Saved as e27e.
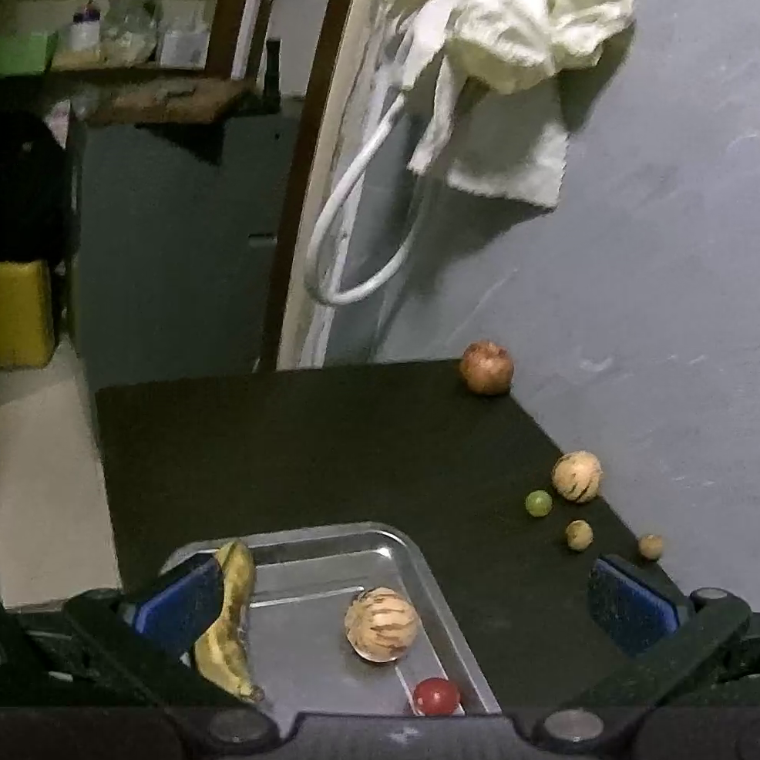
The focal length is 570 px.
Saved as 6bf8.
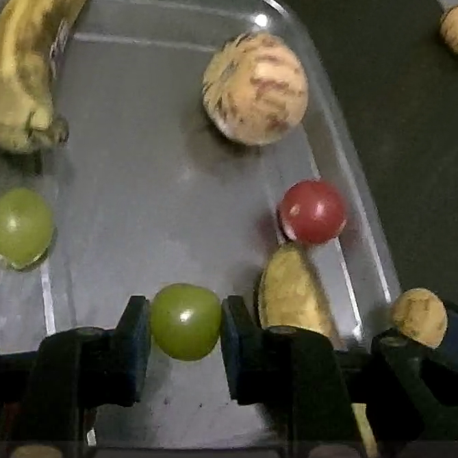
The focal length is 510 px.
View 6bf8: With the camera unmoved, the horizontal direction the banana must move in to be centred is right.
